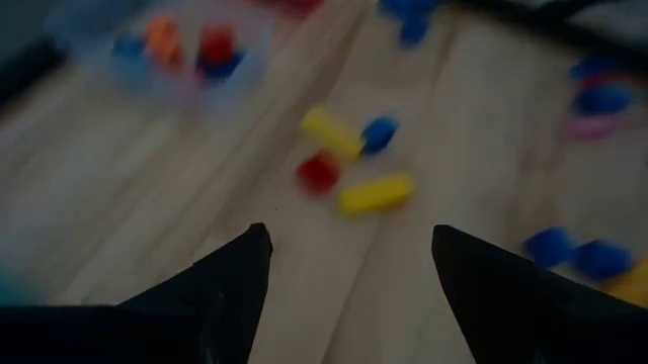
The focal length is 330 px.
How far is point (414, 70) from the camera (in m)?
0.455
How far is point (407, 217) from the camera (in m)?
0.334
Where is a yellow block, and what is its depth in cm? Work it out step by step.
Location: (368, 197)
Edge pixels: (372, 181), (380, 209)
Span in the image = √((380 - 372)² + (209 - 181)²) = 29 px
Physical span ≈ 3.0 cm
Distance = focal length × physical span / span in the image = 330 × 3.0 / 29 = 34.1 cm
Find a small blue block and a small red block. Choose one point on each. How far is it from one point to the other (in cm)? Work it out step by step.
Small blue block: pixel (603, 261), depth ≈ 31.1 cm
Small red block: pixel (318, 171), depth ≈ 31.8 cm
Difference across the image ≈ 28.7 cm
Depth difference = 31.8 - 31.1 = 0.7 cm
Total distance = √(difference across the image² + depth difference²) = √(28.7² + 0.7²) = 28.7 cm
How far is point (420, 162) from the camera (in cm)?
37.5
